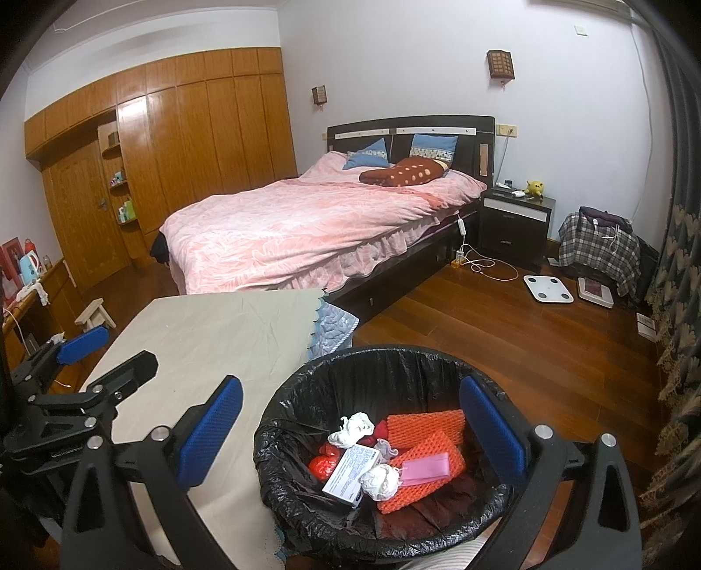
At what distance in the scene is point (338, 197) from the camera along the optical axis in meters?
1.421

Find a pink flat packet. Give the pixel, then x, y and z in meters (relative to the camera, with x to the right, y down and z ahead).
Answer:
(425, 469), at (0.107, 0.245, 0.321)

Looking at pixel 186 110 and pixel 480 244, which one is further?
pixel 186 110

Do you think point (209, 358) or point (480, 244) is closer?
point (209, 358)

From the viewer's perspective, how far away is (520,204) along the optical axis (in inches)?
54.78

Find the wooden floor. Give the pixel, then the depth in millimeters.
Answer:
(525, 350), 1002 millimeters

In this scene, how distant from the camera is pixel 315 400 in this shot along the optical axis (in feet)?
1.288

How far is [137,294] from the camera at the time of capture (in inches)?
78.86

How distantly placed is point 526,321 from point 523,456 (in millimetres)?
1373

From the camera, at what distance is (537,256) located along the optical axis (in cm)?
145.4

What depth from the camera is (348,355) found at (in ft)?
1.400

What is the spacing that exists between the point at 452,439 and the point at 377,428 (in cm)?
12.8

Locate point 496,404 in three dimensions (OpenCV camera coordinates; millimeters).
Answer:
(58, 42, 89)

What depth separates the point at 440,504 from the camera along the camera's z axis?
25.4 centimetres

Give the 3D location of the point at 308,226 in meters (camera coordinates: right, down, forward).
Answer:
(-0.166, -0.283, 1.027)

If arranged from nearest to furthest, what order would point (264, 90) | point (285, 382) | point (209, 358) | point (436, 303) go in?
1. point (285, 382)
2. point (209, 358)
3. point (436, 303)
4. point (264, 90)

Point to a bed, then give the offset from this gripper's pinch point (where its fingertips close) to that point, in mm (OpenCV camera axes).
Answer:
[306, 228], offset (-174, -311, 892)

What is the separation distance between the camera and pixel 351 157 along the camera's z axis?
7.526ft

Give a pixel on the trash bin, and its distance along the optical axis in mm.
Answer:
[306,438], 358 mm

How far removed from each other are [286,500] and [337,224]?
99.8 centimetres

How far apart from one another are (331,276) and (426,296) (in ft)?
2.028

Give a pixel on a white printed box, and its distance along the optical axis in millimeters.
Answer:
[350,475], 352 millimeters
